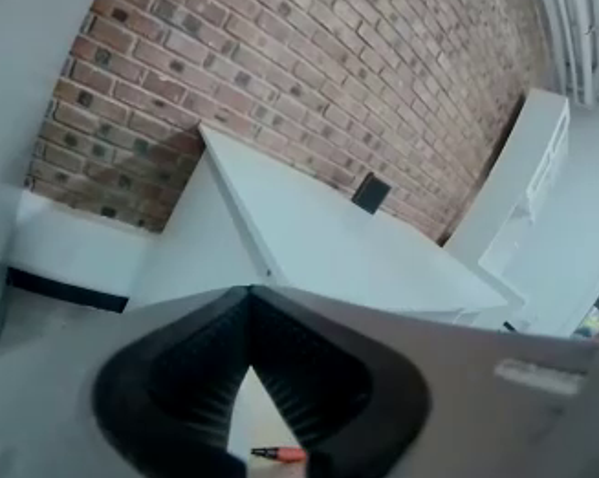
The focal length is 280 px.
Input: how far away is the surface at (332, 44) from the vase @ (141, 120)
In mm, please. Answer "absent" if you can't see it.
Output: absent
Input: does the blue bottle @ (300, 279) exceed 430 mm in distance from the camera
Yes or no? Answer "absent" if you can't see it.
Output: absent
